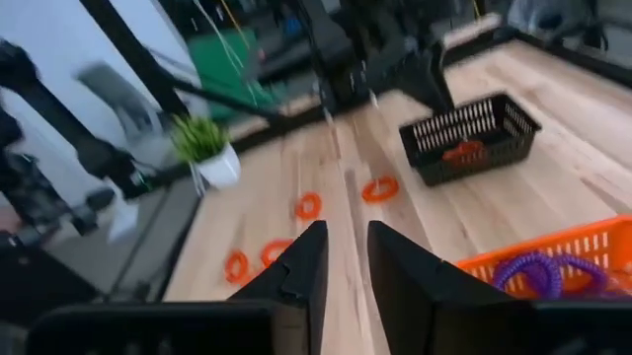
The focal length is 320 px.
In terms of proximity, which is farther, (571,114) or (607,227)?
(571,114)

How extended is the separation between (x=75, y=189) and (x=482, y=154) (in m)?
3.466

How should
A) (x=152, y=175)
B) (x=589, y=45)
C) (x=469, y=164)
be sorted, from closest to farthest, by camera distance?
(x=469, y=164) < (x=589, y=45) < (x=152, y=175)

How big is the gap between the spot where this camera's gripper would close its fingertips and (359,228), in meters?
0.341

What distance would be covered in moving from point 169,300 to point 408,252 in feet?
1.773

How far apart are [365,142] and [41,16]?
3.407m

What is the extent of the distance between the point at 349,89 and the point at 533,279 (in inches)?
21.83

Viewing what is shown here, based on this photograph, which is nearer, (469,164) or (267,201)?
(469,164)

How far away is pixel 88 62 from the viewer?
292.5 centimetres

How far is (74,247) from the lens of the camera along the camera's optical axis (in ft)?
9.859

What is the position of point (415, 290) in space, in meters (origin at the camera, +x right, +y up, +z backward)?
(0.019, -0.023, -0.066)

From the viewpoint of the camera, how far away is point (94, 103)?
9.740ft

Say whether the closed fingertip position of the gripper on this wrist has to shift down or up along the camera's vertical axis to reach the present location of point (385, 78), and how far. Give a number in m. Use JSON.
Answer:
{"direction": "up", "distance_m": 0.137}

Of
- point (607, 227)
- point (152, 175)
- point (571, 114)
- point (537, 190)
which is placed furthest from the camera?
point (152, 175)

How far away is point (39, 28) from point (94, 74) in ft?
1.688

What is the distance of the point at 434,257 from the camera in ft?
0.250

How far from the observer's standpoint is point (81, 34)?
9.379ft

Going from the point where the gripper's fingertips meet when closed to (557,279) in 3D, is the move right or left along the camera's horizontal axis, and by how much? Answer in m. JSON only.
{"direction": "right", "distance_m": 0.171}

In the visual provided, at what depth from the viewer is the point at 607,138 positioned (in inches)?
15.21

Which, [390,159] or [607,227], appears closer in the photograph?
[607,227]

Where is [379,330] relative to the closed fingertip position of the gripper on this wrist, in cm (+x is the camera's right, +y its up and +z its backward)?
(4.8, -13.7, -21.5)

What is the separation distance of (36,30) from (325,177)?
3.344 meters

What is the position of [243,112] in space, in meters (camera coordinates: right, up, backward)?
(-0.178, 0.147, -0.726)

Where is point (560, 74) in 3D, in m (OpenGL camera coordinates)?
(0.390, 0.169, -0.518)

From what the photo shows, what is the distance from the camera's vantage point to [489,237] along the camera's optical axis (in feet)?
1.157

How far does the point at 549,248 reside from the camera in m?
0.266

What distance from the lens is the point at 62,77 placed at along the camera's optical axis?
108.68 inches
